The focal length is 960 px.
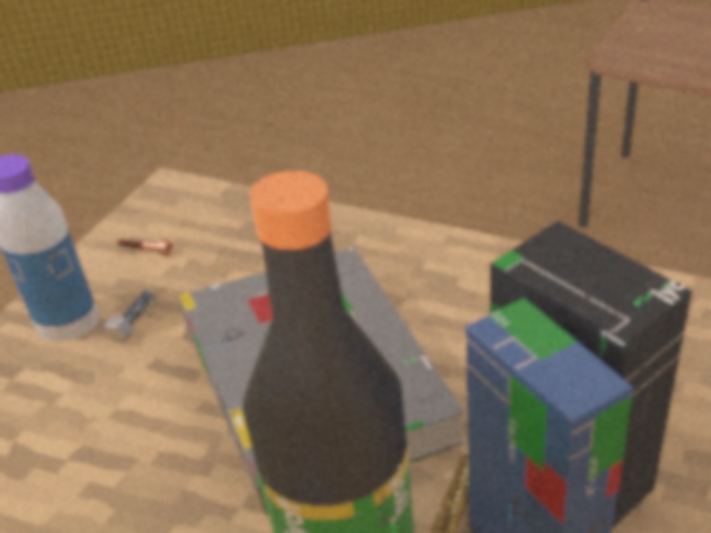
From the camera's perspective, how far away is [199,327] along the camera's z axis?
753 mm

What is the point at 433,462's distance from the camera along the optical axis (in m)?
0.664

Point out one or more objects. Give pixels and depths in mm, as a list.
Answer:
- bolt [129,317]: 803 mm
- bottle [39,251]: 756 mm
- box [543,453]: 481 mm

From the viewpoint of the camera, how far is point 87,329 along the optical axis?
811 mm

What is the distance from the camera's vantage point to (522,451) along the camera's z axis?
1.645 feet

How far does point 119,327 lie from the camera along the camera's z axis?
787 mm

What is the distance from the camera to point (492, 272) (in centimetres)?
55.4

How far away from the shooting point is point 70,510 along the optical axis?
2.177ft
